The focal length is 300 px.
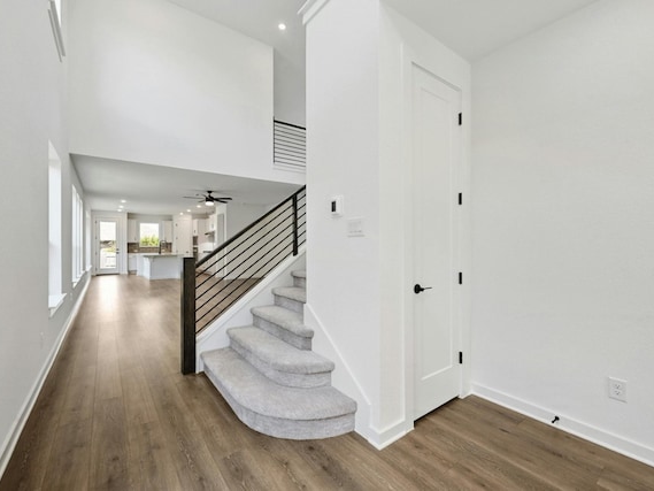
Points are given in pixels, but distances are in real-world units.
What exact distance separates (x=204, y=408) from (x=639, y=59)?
365cm

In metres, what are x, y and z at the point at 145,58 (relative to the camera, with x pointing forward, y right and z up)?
(4.39, -2.72, 2.80)

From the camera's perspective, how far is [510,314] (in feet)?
7.63

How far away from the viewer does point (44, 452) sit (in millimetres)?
1721

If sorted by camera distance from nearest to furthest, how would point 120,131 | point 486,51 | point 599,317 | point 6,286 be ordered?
point 6,286, point 599,317, point 486,51, point 120,131

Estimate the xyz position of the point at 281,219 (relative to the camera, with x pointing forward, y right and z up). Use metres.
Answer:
(8.64, -1.35, 0.78)

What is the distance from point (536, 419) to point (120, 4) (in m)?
6.82

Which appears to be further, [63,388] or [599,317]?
[63,388]

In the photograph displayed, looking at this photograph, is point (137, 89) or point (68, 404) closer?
point (68, 404)

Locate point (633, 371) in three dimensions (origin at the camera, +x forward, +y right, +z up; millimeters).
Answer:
(1781, 1830, -754)

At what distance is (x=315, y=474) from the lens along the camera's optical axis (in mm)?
1585

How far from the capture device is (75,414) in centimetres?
211

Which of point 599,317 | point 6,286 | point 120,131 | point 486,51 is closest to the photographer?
point 6,286

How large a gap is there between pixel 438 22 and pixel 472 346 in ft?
8.24

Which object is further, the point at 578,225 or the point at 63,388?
the point at 63,388

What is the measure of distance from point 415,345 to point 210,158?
4.38m

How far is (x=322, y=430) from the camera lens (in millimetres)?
1900

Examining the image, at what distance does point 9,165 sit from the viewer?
1682 mm

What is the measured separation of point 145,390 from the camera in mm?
2463

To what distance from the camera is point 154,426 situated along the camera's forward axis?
1994 mm

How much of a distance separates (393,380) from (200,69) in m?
5.38

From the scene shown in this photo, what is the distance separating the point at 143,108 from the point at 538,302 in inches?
211

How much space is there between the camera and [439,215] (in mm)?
2302
